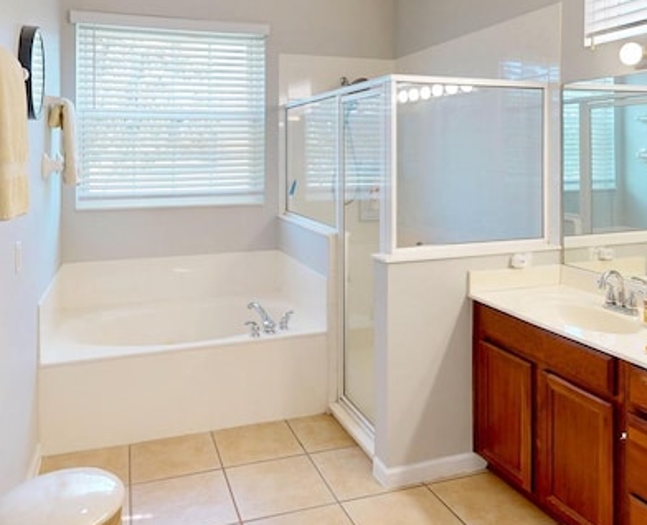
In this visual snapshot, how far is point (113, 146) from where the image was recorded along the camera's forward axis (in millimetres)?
4387

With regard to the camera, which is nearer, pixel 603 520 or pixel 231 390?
pixel 603 520

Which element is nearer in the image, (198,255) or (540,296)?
(540,296)

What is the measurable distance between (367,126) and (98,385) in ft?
6.04

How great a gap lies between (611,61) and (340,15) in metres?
2.47

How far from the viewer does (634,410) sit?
6.48ft

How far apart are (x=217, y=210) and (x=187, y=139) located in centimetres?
52

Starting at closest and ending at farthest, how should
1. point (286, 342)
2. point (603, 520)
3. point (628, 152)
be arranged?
point (603, 520) < point (628, 152) < point (286, 342)

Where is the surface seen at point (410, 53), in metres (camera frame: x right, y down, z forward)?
(0.61, -1.46, 4.48)

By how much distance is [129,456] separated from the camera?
130 inches

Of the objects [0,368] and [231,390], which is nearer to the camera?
[0,368]

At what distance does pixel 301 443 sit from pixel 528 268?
1443 mm

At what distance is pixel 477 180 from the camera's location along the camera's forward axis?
3.25m

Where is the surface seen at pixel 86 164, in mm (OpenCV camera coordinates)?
(-1502, -636, 4358)

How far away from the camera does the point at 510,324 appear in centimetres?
261

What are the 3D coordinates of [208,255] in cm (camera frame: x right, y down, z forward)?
(-78, -6, 462)

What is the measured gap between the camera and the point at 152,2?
4.27m

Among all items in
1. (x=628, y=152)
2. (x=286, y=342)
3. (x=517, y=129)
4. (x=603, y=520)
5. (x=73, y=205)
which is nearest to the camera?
(x=603, y=520)

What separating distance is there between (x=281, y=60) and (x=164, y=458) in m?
2.70

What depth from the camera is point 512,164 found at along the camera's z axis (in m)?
3.12

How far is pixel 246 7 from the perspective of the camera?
4437mm

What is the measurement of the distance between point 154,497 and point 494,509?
1.43m

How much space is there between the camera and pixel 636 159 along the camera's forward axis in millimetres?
2537
